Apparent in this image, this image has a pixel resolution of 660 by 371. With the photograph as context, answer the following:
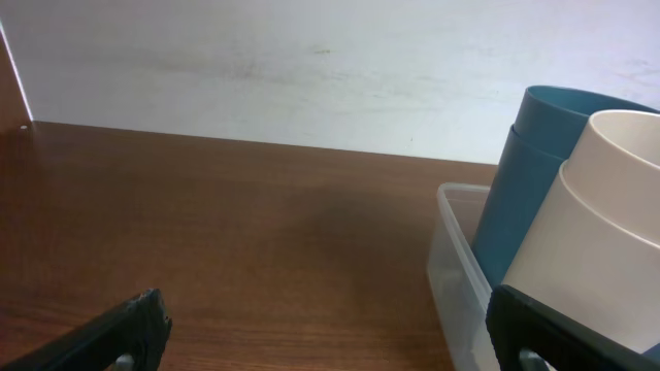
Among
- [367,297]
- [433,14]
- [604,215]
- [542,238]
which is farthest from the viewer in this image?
[433,14]

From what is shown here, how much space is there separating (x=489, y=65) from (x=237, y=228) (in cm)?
48.3

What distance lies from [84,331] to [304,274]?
275 millimetres

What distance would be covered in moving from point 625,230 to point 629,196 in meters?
0.02

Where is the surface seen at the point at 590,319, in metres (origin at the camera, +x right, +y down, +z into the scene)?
(0.134, 0.069, 0.171)

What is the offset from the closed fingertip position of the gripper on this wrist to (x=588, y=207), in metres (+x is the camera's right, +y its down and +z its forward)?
(0.125, -0.023, 0.064)

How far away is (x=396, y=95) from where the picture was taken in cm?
59.0

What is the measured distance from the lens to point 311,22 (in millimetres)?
534

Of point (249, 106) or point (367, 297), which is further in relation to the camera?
point (249, 106)

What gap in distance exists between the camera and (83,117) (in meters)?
0.62

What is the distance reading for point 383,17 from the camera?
528 mm

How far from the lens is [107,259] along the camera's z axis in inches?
12.87

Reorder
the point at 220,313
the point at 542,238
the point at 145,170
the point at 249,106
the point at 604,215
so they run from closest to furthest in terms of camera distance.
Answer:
1. the point at 604,215
2. the point at 542,238
3. the point at 220,313
4. the point at 145,170
5. the point at 249,106

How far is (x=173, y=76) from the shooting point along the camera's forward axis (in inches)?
22.93

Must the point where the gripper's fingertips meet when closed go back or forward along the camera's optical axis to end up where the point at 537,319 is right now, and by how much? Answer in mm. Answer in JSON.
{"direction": "back", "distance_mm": 21}

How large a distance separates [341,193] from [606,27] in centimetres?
50.0

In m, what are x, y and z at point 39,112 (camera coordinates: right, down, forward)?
(-0.548, -0.138, 0.621)

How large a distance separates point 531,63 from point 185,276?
0.61 m

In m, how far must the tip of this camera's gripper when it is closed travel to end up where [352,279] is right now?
0.25

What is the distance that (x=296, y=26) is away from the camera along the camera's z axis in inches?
21.19

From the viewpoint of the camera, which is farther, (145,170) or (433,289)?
(145,170)

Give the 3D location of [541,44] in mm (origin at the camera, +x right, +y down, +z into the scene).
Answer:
(344, -232, 542)

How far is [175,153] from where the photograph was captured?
21.74 inches

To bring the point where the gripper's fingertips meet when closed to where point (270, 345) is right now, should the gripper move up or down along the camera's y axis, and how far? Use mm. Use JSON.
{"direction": "down", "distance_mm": 93}

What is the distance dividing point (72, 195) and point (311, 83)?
1.266ft

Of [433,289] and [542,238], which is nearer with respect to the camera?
[542,238]

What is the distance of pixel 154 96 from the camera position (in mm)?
600
